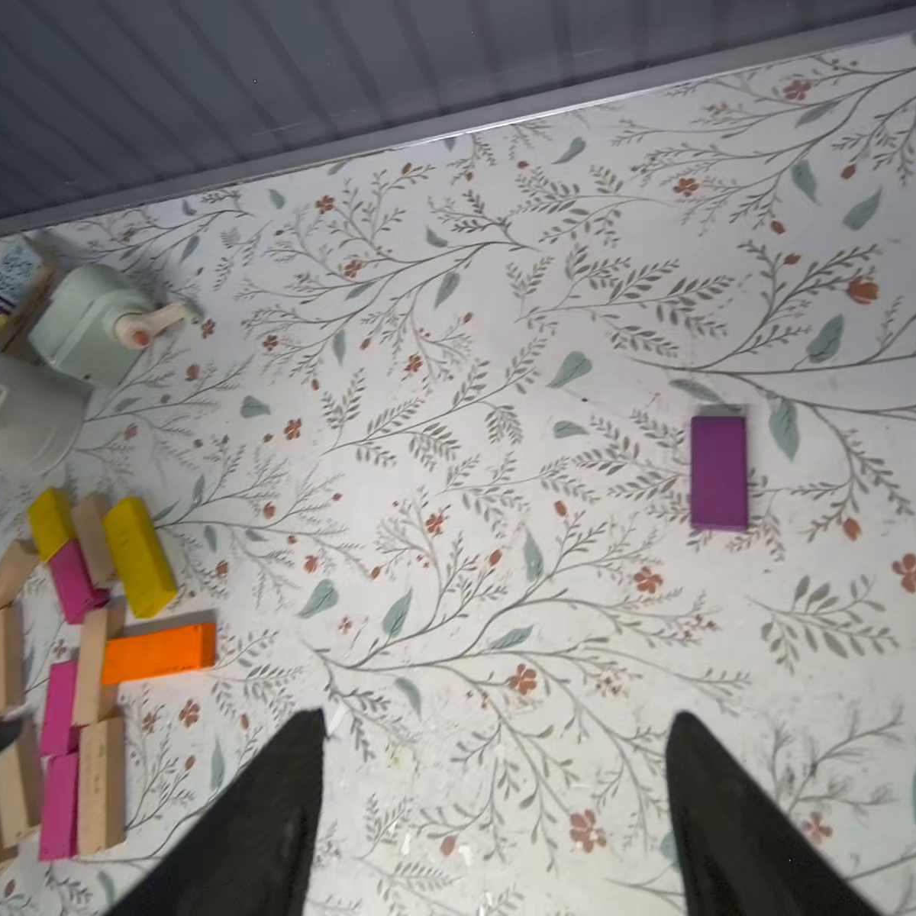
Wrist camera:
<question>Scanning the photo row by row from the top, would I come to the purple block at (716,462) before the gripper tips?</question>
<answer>yes</answer>
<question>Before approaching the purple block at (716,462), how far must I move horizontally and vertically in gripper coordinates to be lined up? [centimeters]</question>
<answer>12.1cm to the right and 4.7cm down</answer>
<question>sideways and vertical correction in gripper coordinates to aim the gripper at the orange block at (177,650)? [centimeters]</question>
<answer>22.9cm to the left and 19.5cm down</answer>
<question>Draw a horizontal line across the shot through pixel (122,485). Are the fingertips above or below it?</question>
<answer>below</answer>
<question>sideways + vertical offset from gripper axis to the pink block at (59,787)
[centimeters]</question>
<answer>31.1cm to the left and 27.5cm down</answer>
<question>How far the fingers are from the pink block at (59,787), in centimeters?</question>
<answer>44.5cm</answer>
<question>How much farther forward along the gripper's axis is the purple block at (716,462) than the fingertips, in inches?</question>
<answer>7.6in</answer>
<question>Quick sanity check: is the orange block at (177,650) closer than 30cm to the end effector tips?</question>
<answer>no</answer>
